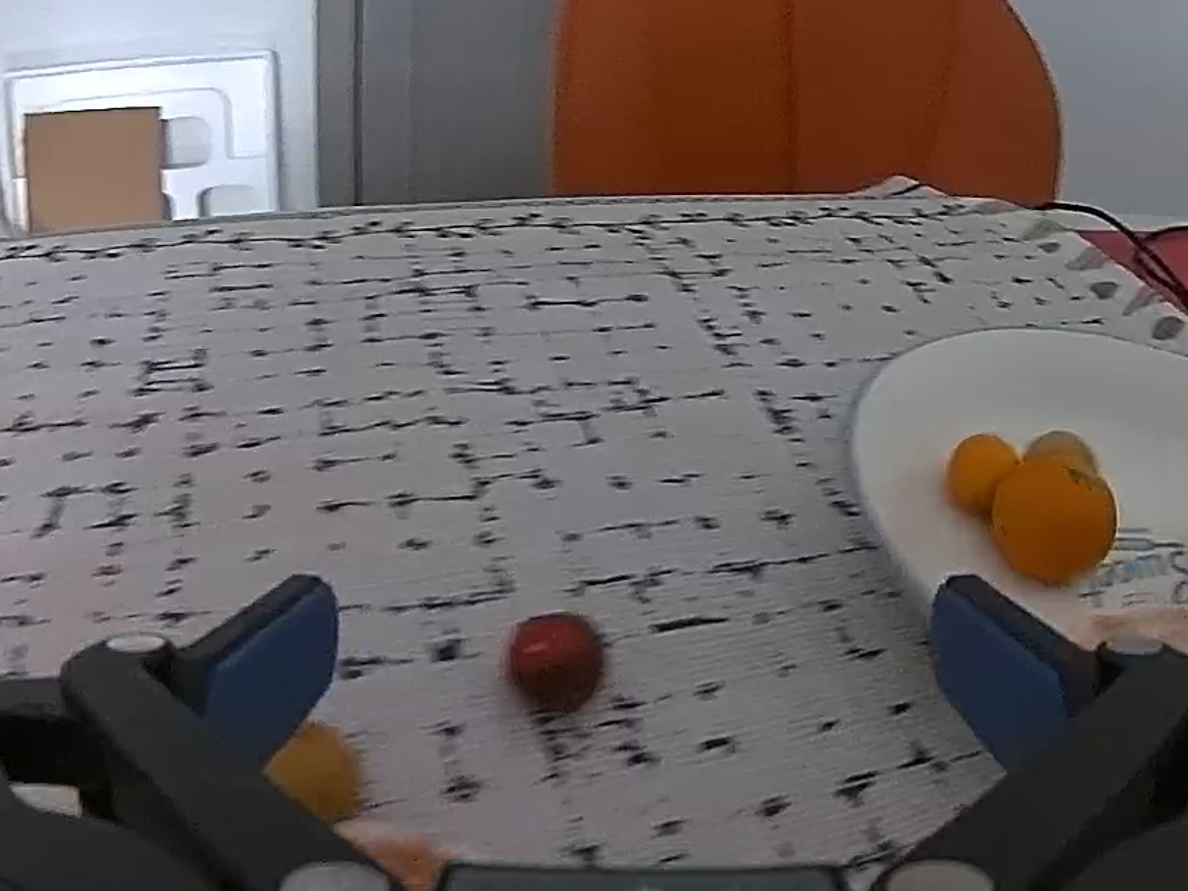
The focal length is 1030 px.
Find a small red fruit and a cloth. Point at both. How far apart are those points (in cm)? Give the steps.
Small red fruit: at (557, 660), depth ≈ 23.0 cm
Cloth: at (236, 418), depth ≈ 32.9 cm
Offset across the image ≈ 12.7 cm
Depth offset = 32.9 − 23.0 = 9.9 cm
Straight-line distance = √(offset across the image² + depth offset²) = √(12.7² + 9.9²) = 16.1 cm
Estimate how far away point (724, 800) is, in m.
0.22
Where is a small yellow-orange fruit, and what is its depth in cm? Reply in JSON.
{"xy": [319, 771], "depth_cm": 19.4}
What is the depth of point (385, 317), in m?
0.40
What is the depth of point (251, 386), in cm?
34.8
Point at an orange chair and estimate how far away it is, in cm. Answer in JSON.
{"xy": [789, 44], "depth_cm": 82.8}
